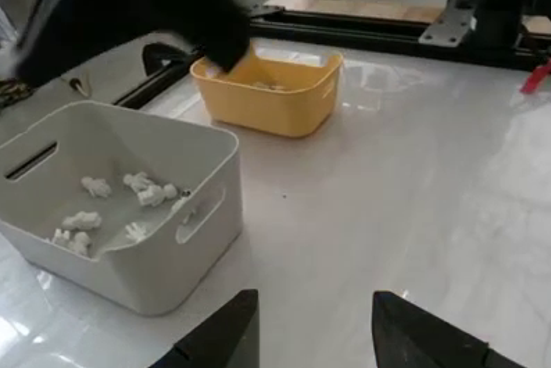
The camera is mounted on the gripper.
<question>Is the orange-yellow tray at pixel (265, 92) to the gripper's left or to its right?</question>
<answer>left</answer>
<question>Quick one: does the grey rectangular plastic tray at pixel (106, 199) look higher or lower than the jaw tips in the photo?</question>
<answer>higher</answer>
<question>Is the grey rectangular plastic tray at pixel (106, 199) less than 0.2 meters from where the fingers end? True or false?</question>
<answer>false</answer>
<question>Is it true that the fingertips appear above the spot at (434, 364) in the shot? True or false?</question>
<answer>true</answer>
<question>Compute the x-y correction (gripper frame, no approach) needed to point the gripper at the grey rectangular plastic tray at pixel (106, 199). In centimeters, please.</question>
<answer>17.4 centimeters left and 6.2 centimeters down</answer>
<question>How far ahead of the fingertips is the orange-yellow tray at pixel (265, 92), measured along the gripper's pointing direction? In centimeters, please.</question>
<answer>around 36.4 centimeters</answer>
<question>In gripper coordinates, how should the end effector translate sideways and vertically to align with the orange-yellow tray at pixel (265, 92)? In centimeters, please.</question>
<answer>2.2 centimeters left and 3.4 centimeters up</answer>
